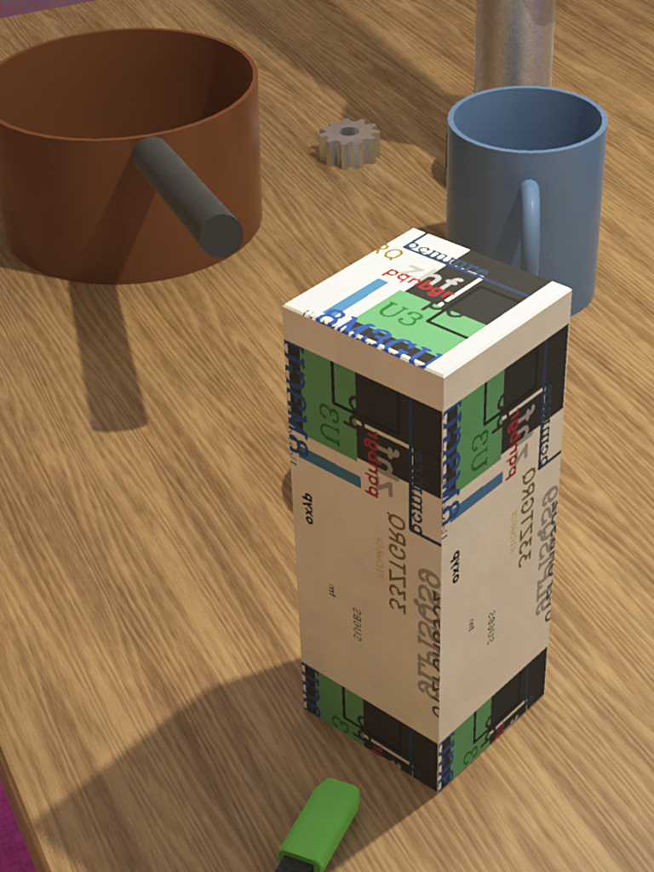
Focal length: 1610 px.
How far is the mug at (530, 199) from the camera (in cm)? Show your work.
Real span ≈ 8.6 cm
Edge pixels: (446, 193), (600, 204)
Span in the image = sqrt((600 - 446)^2 + (204 - 193)^2) = 154 px
Depth = focal length * real span / span in the image = 1610 * 8.6 / 154 = 89.9 cm
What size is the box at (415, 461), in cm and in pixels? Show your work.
Real span ≈ 21.1 cm
Edge pixels: (395, 765), (431, 235)
Span in the image = sqrt((431 - 395)^2 + (765 - 235)^2) = 531 px
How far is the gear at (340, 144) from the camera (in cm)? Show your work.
Real span ≈ 4.1 cm
Edge pixels: (318, 145), (379, 143)
Span in the image = sqrt((379 - 318)^2 + (145 - 143)^2) = 61 px
Depth = focal length * real span / span in the image = 1610 * 4.1 / 61 = 108.2 cm
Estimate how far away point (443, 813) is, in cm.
62.3
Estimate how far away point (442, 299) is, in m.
0.556
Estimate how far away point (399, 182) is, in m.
1.061
